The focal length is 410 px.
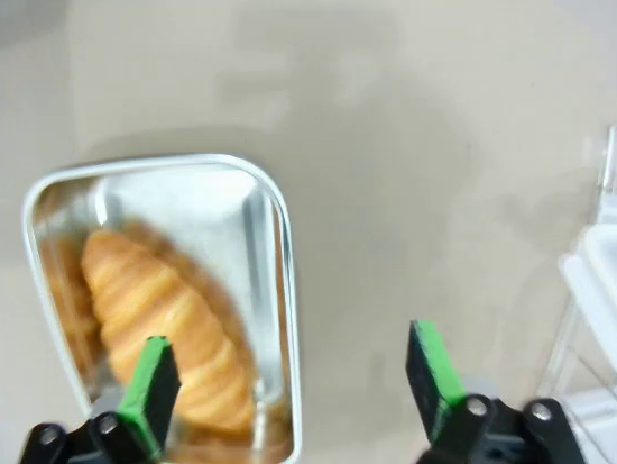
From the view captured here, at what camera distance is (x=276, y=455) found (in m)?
0.24

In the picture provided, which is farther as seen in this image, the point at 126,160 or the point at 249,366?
the point at 249,366

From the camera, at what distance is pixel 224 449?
0.23 metres

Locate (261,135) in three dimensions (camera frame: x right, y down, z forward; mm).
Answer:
(-23, -47, 194)

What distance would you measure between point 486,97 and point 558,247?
0.329 ft

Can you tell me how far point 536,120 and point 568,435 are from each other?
0.17 m

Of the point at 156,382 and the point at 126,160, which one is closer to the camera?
the point at 156,382

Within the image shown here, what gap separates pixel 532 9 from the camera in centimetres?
17.2

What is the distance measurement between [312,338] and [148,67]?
17.2 cm

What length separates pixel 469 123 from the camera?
19.2cm

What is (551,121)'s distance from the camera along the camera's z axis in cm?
19.0

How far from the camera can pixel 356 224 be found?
208 millimetres

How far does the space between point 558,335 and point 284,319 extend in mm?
182

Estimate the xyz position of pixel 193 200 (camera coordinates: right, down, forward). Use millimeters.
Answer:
(-59, -16, 203)

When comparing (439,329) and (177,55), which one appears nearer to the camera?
(177,55)

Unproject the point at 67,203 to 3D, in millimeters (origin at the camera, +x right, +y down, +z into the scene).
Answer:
(-136, -17, 203)

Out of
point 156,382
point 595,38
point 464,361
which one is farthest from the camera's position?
point 464,361

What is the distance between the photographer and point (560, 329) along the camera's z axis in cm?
23.0

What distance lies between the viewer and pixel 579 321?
0.749 feet

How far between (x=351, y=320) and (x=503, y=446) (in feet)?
0.47

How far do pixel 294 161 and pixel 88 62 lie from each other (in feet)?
0.40

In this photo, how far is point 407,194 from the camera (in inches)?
8.00

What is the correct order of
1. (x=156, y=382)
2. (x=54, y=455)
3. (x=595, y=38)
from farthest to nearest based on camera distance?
(x=595, y=38), (x=156, y=382), (x=54, y=455)
